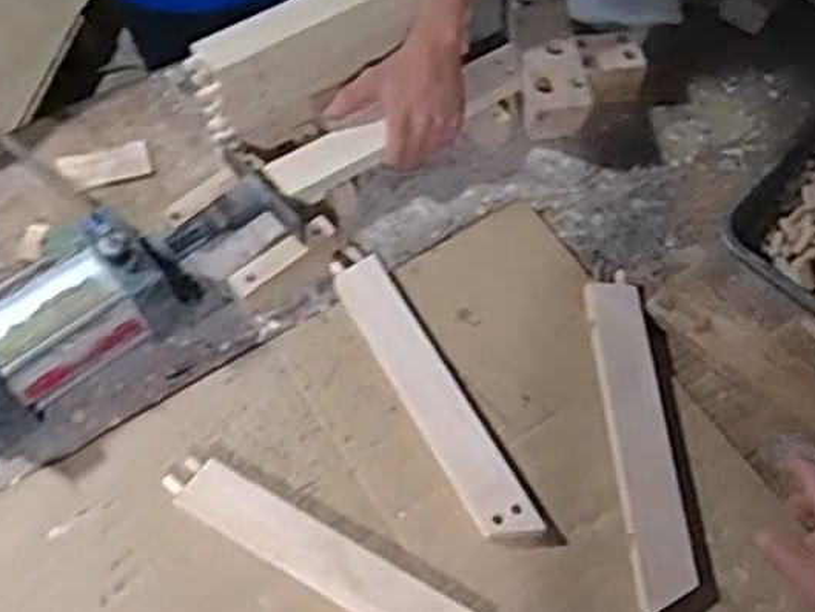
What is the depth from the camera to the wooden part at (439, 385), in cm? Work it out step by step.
Edge pixels: (350, 265), (525, 545)
Physical span across the view ≈ 28.4 cm
Span in the image = √((525 − 350)² + (545 − 265)²) = 330 px
Focal length ≈ 940 px
Depth = focal length × physical span / span in the image = 940 × 28.4 / 330 = 80.9 cm
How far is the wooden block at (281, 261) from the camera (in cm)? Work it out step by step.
Edge pixels: (231, 290), (332, 222)
Physical span across the view ≈ 11.3 cm
Span in the image = √((332 − 231)² + (290 − 222)²) = 122 px
Depth = focal length × physical span / span in the image = 940 × 11.3 / 122 = 87.1 cm
